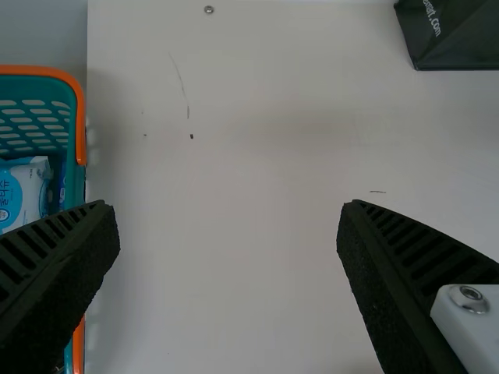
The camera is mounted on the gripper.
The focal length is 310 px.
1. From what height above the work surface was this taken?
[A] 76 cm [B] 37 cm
B
